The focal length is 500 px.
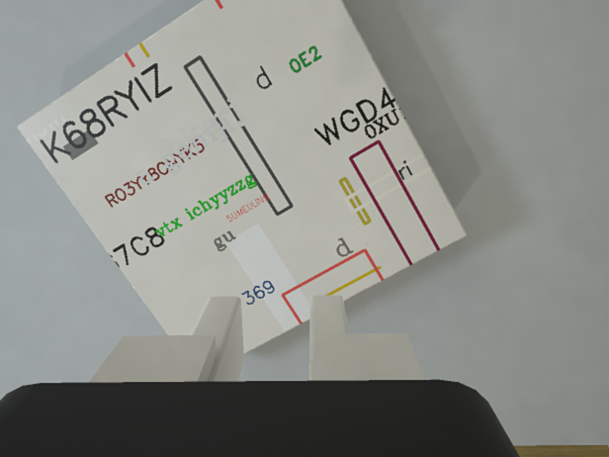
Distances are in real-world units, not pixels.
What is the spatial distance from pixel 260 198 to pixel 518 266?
143 mm

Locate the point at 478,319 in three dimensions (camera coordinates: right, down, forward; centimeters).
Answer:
(9.5, 5.0, 27.4)

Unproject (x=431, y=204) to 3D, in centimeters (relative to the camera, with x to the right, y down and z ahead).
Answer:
(5.7, -1.1, 22.3)

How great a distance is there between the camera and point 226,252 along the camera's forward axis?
0.761 feet

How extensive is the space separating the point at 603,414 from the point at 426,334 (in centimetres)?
11.5

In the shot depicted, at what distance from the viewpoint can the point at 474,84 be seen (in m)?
0.24

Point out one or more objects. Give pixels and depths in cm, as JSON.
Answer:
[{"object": "box", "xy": [247, 157], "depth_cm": 22.0}]

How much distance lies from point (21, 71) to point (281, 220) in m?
0.15

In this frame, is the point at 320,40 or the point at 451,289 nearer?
the point at 320,40

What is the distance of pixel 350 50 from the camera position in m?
0.21

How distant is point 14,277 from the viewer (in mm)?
274

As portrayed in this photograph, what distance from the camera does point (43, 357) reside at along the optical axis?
0.29 meters

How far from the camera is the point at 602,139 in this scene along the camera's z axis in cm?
24.6

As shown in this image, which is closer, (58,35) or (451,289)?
(58,35)

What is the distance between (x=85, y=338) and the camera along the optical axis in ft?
0.93

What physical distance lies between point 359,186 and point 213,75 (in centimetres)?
7.8

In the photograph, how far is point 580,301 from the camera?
270mm
